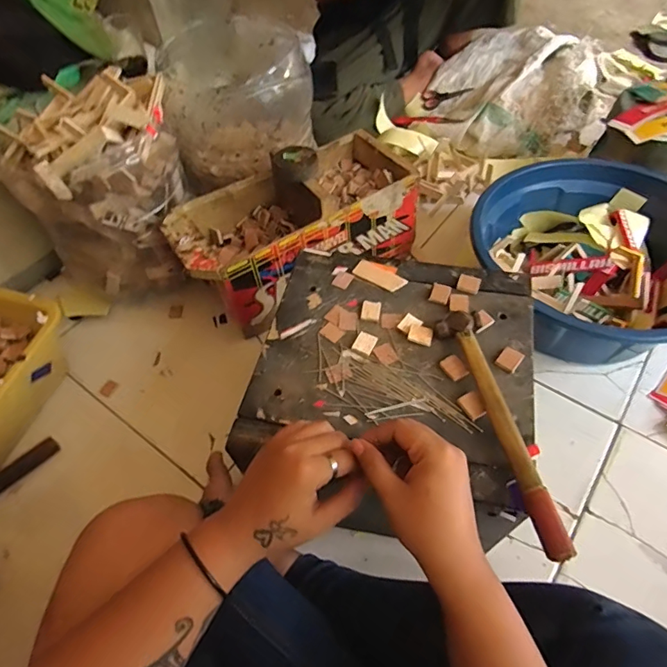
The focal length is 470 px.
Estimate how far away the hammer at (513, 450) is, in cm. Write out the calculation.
Edges: (449, 313), (570, 559)
Physical size across the line of sight ≈ 25.2 cm
Size in pixels = √((570 − 449)² + (559 − 313)²) = 274 px
Depth = focal length × physical size ÷ size in pixels = 470 × 25.2 ÷ 274 = 43.2 cm
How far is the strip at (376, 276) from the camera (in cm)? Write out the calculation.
Edges: (357, 264), (405, 286)
Physical size across the line of sight ≈ 6.2 cm
Size in pixels = √((405 − 357)² + (286 − 264)²) = 53 px
Depth = focal length × physical size ÷ size in pixels = 470 × 6.2 ÷ 53 = 55.0 cm
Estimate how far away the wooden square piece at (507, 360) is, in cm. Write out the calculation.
Edges: (516, 349), (502, 370)
Physical size across the line of sight ≈ 2.5 cm
Size in pixels = √((516 − 502)² + (370 − 349)²) = 25 px
Depth = focal length × physical size ÷ size in pixels = 470 × 2.5 ÷ 25 = 47.0 cm
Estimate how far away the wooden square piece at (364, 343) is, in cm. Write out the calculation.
Edges: (369, 333), (359, 353)
Physical size across the line of sight ≈ 2.4 cm
Size in pixels = √((369 − 359)² + (353 − 333)²) = 22 px
Depth = focal length × physical size ÷ size in pixels = 470 × 2.4 ÷ 22 = 51.3 cm
